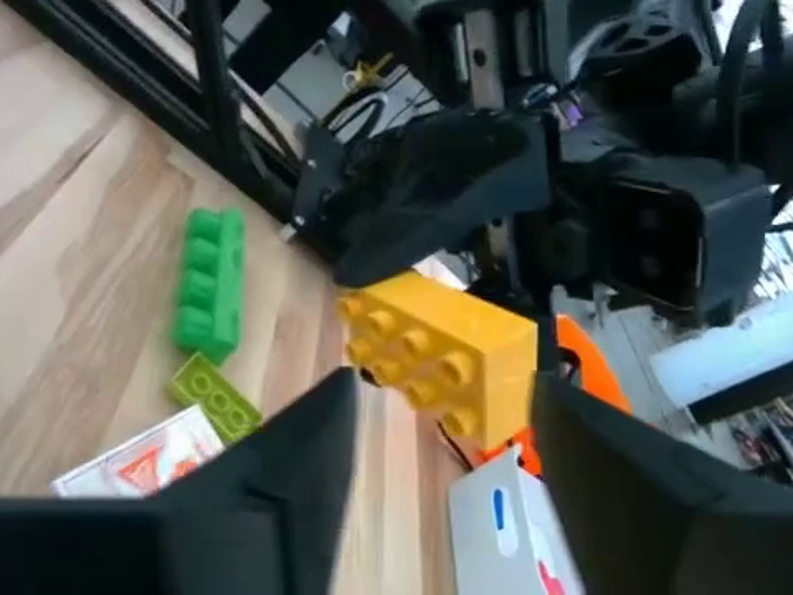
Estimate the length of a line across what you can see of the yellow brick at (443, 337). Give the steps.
True span ≈ 3.5 cm
Opposite edges: (414, 407), (463, 291)
Span in the image = √((463 − 414)² + (407 − 291)²) = 126 px
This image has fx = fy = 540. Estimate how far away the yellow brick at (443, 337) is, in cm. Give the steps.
Depth = focal length × true span / span in the image = 540 × 3.5 / 126 = 15.0 cm
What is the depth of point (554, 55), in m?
0.180
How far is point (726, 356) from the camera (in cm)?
508.2
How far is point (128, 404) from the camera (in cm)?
30.6
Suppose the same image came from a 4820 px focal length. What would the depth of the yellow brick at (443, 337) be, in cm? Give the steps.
Depth = focal length × true span / span in the image = 4820 × 3.5 / 126 = 133.9 cm
